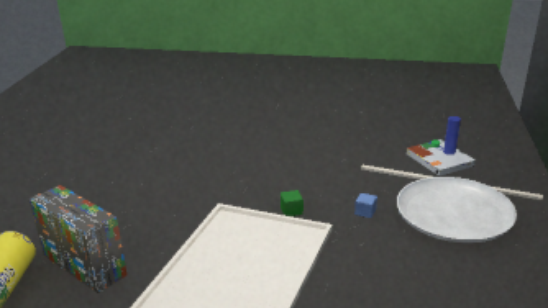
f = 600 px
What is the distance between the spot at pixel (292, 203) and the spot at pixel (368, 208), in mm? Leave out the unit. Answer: 114
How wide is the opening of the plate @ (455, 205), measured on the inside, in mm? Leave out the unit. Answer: 173
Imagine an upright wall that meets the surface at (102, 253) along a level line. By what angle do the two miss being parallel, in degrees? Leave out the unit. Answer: 0
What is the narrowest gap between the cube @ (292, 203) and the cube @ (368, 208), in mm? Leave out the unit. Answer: 79
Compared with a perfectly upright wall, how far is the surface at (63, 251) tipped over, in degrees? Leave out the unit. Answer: 0
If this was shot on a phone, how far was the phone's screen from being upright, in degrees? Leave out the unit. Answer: 27
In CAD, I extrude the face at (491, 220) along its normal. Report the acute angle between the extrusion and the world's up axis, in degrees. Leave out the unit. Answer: 0
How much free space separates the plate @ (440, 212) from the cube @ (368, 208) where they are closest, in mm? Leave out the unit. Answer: 30
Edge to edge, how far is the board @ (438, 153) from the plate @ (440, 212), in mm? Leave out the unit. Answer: 35
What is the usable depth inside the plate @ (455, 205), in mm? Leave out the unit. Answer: 14
